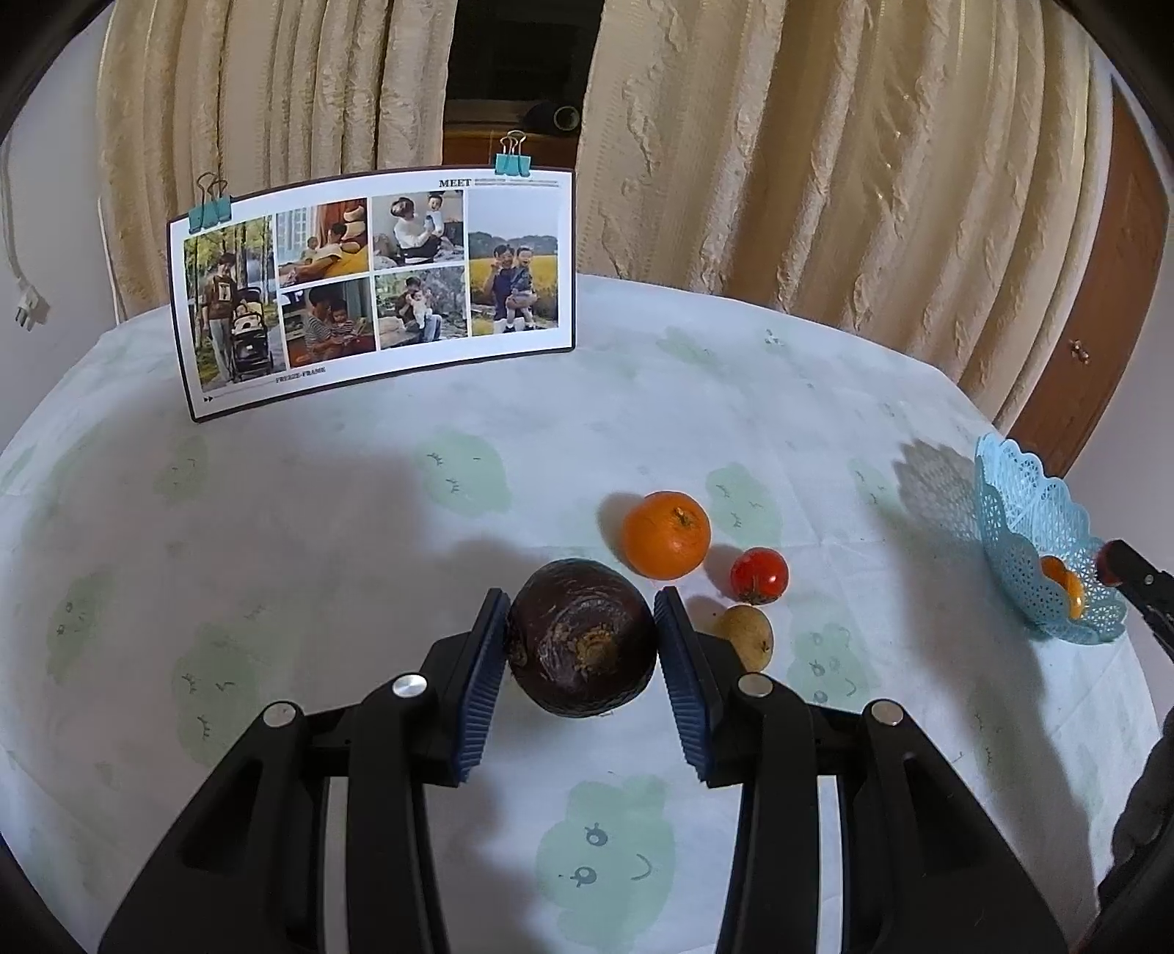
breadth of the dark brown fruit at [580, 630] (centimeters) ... 3.9
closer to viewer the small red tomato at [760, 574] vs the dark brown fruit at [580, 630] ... dark brown fruit
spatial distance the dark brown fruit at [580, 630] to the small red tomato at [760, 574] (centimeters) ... 11.0
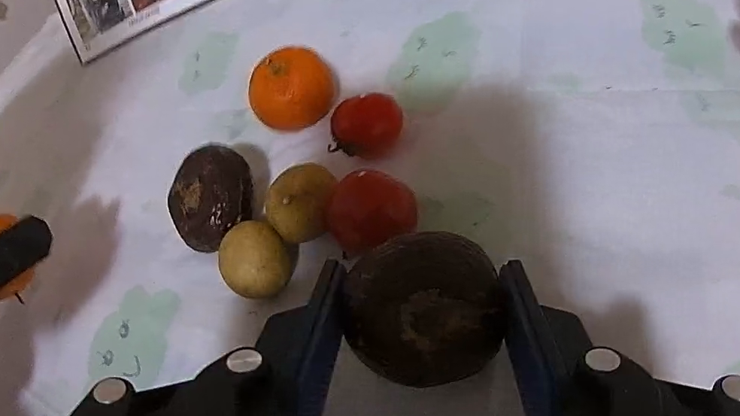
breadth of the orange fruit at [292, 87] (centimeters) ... 3.8
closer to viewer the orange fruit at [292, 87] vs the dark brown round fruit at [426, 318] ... dark brown round fruit
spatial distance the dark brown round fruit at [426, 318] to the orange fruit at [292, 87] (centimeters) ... 12.2
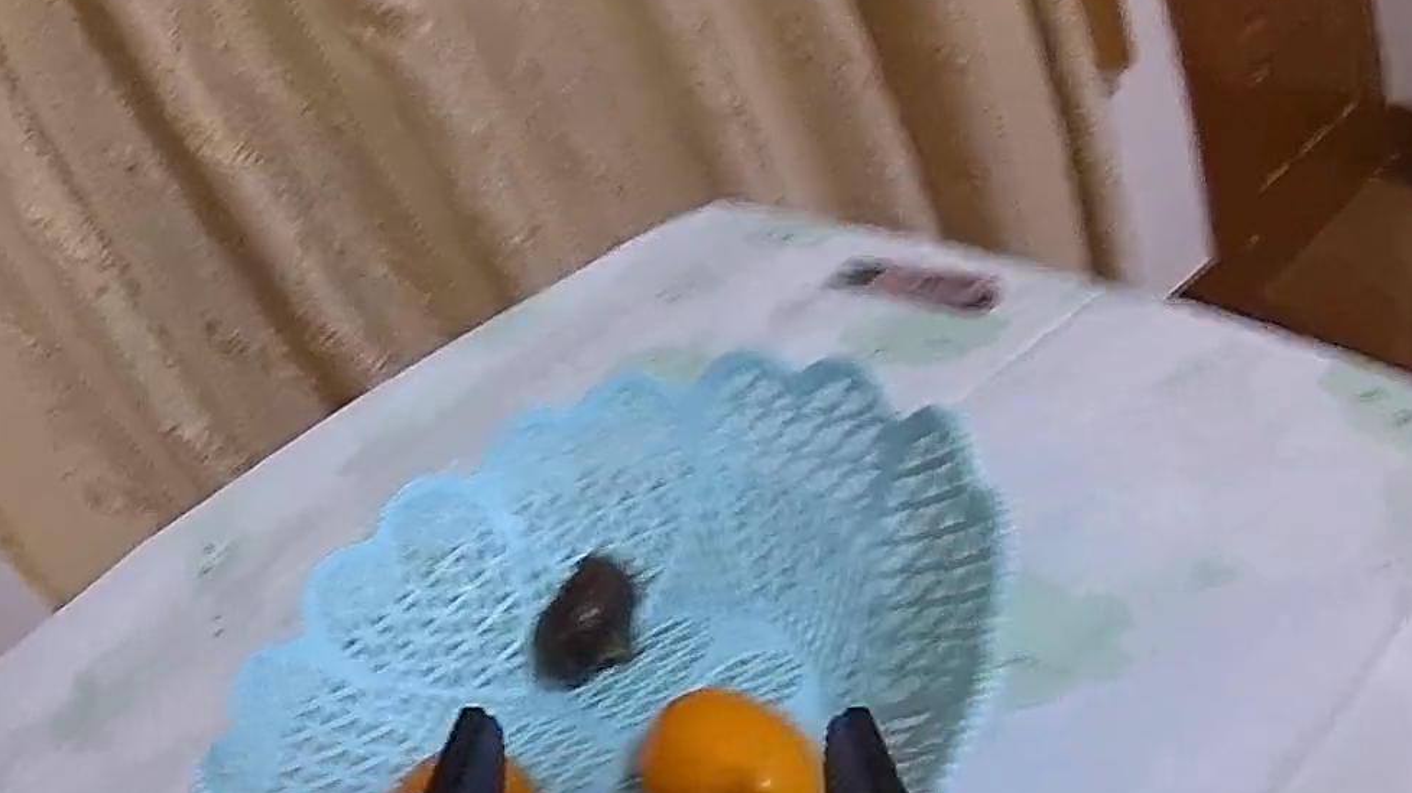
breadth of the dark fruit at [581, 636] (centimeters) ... 2.8
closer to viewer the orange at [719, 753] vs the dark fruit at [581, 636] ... orange
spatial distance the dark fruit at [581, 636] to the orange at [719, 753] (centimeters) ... 7.9
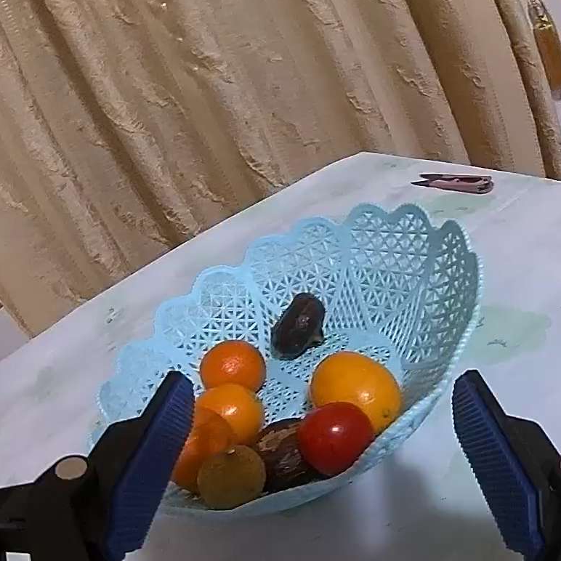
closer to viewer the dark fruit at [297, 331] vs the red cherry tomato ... red cherry tomato
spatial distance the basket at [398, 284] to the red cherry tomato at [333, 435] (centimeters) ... 12.3
